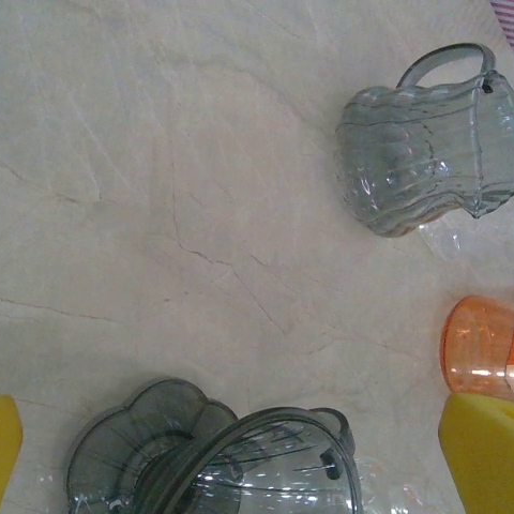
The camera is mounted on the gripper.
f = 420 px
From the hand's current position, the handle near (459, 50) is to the right.
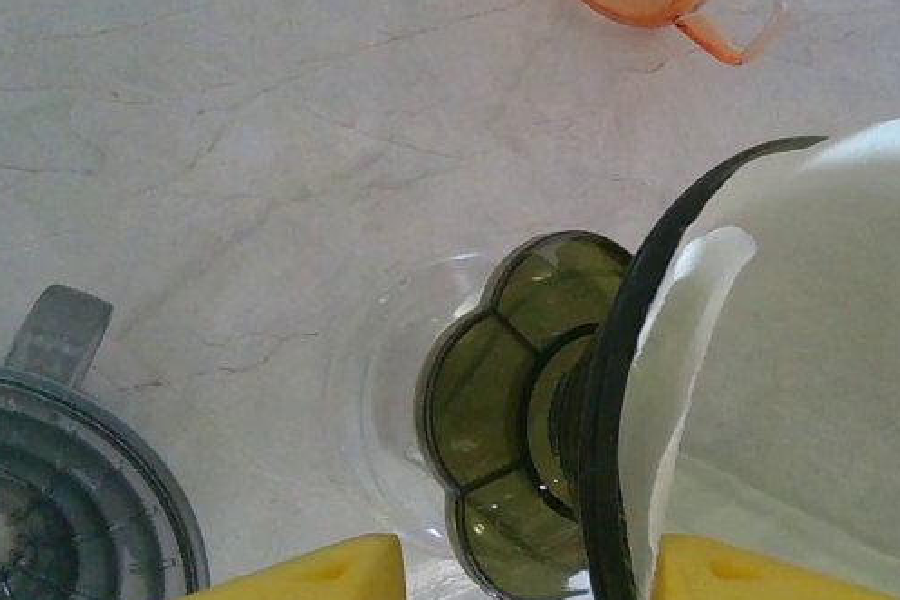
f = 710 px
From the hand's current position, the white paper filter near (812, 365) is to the right.
